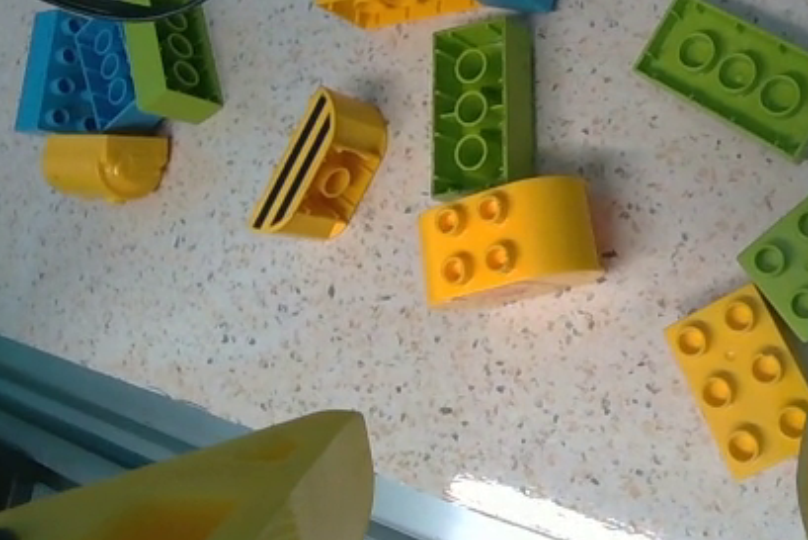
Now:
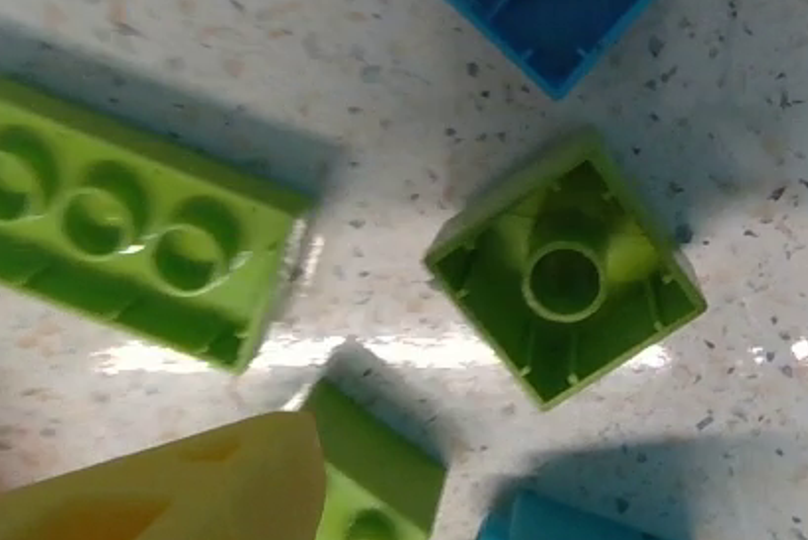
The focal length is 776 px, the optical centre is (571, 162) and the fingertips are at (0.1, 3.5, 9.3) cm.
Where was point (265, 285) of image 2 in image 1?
out of view
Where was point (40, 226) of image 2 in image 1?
[707, 75]
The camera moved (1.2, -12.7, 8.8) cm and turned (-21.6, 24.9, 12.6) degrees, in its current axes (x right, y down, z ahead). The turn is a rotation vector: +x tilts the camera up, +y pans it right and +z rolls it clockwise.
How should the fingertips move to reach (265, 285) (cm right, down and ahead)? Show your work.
In image 1: out of view, so can't triangulate
Depth by eye ≈ 12.9 cm
Right of the camera = (x - centre x) * depth / focal length = (265 - 571) * 12.9 / 776 = -5.1 cm
Down from the camera = (y - centre y) * depth / focal length = (285 - 162) * 12.9 / 776 = 2.0 cm
Offset = (right, down, depth) - fingertips = (-5.1, 2.0, 12.9) - (0.1, 3.5, 9.3) = (-5.2, -1.5, 3.6) cm
Between the fingers? no
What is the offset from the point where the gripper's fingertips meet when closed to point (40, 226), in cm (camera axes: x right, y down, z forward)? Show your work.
In image 1: (707, 75)
Lens distortion: small
With the camera's turn undone = (707, 75) rotated by (21.6, -24.9, -12.6) degrees = (294, -253)
Shift in y = -253 - 226 = -479 px
Pixels from centre = -253 - 162 = -415 px
Depth = (focal length * move down - pixels from centre * move ahead) / shift = (776 * (-12.7) - (-415) * 8.8) / (-479) = (-9855.2 - (-3652)) / (-479) = -6203.2 / (-479) = 13.0 cm
Right of the camera = (x - centre x) * depth / focal length = (40 - 571) * 13.0 / 776 = -8.9 cm
Down from the camera = (y - centre y) * depth / focal length = (226 - 162) * 13.0 / 776 = 1.1 cm
Offset = (right, down, depth) - fingertips = (-8.9, 1.1, 13.0) - (0.1, 3.5, 9.3) = (-9.0, -2.4, 3.7) cm
Between the fingers? no
